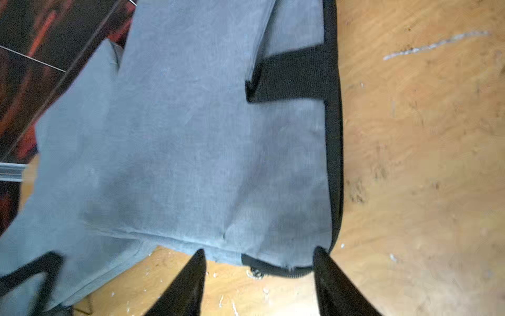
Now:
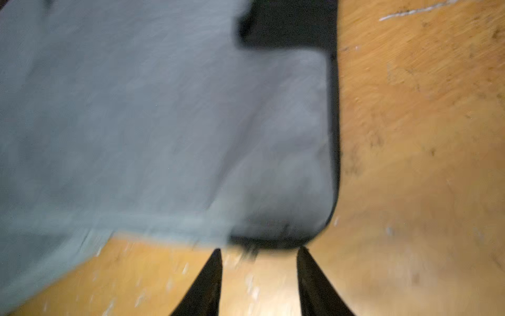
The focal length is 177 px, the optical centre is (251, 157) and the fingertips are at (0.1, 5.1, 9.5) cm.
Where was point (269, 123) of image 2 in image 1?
[271, 163]
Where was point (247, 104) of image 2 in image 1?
[255, 147]
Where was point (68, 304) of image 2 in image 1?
[129, 292]
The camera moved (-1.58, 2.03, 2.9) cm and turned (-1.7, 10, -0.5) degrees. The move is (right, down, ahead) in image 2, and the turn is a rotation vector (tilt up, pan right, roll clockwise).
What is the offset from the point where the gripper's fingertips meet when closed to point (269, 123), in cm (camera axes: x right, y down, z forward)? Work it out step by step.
Match in image 1: (271, 163)
Lens distortion: small, but non-square pixels can throw off triangulation
Depth: about 14.4 cm
Right of the camera: about 1.5 cm
Down from the camera: about -2.6 cm
From the fingertips = (right, down, depth) - fingertips = (1.5, -2.6, 14.4) - (0.1, 5.1, 9.5) = (1.4, -7.7, 4.9) cm
Would closing now pinch that exact spot? no
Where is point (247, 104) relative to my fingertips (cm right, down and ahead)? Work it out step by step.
Match in image 1: (255, 147)
Lens distortion: small, but non-square pixels can throw off triangulation
Depth: about 14.5 cm
Right of the camera: about -0.3 cm
Down from the camera: about -4.0 cm
From the fingertips = (right, down, depth) - fingertips = (-0.3, -4.0, 14.5) - (0.1, 5.1, 9.5) = (-0.4, -9.1, 5.0) cm
Would closing now pinch that exact spot? no
